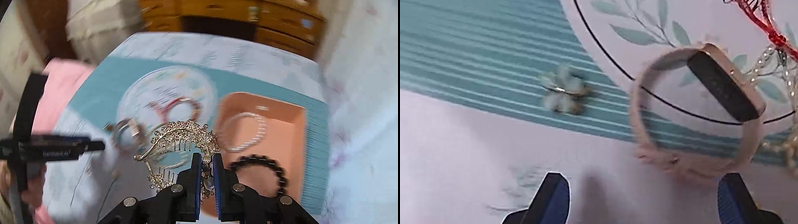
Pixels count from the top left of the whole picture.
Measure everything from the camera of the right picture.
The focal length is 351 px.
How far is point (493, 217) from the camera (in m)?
0.136
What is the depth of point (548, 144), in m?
0.151
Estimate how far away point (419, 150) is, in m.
0.133
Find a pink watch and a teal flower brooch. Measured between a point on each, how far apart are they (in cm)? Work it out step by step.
Pink watch: at (700, 115), depth ≈ 17.5 cm
Teal flower brooch: at (566, 94), depth ≈ 15.9 cm
Gap across the image ≈ 6.5 cm
Depth gap = 17.5 - 15.9 = 1.6 cm
Straight-line distance = sqrt(gap across the image^2 + depth gap^2) = sqrt(6.5^2 + 1.6^2) = 6.7 cm
